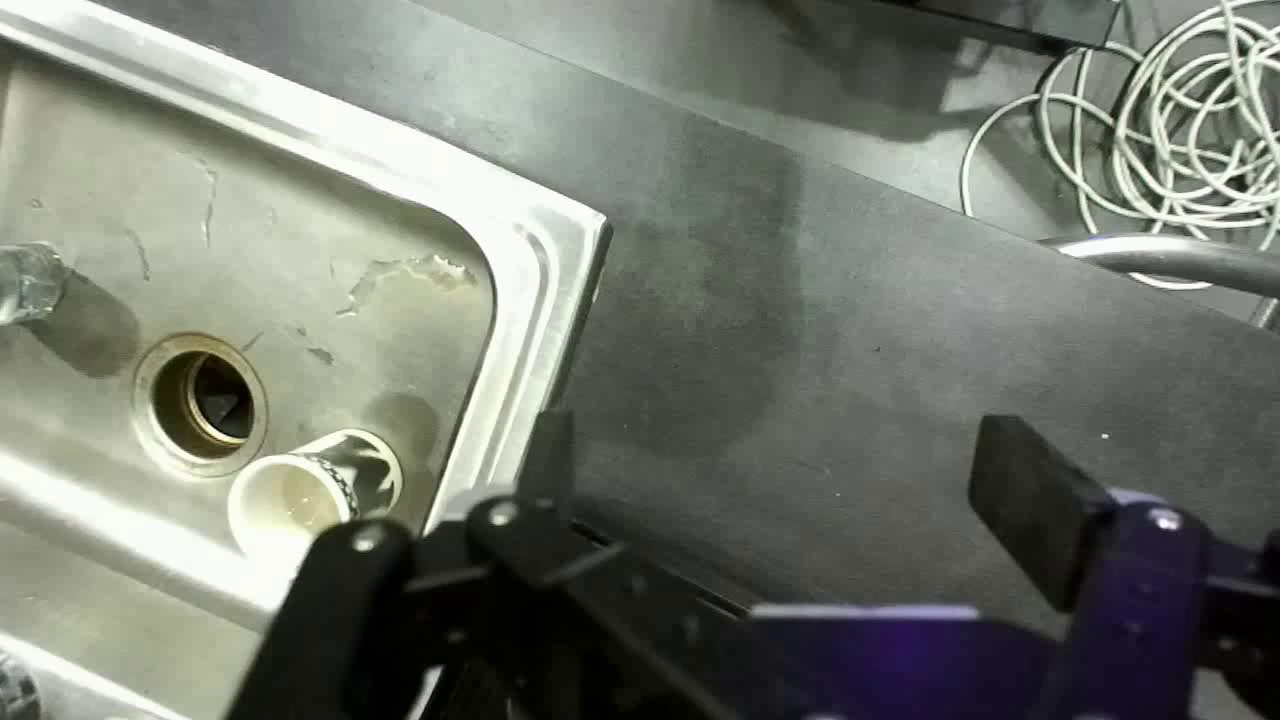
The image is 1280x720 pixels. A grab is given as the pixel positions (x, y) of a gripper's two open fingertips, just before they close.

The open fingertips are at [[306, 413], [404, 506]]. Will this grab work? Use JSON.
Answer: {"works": false, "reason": "slips"}

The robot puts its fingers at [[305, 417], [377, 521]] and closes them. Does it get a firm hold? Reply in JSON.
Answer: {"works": true}

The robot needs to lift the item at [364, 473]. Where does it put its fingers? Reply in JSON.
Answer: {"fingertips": [[285, 422], [379, 518]]}

